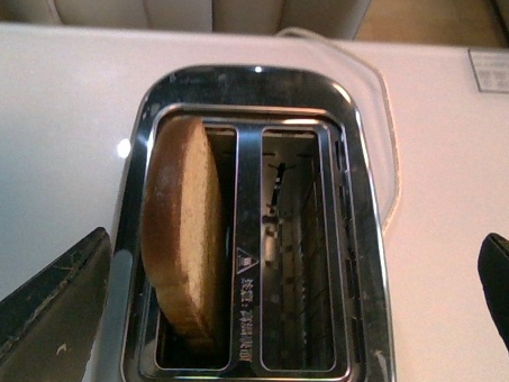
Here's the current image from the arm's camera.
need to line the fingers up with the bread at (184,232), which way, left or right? left
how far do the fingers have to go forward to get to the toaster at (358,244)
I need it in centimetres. 11.9
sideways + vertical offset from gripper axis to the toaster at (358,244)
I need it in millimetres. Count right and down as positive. (50, 108)
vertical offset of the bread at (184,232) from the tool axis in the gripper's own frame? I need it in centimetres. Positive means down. 7.7
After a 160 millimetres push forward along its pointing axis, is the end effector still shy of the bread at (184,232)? No
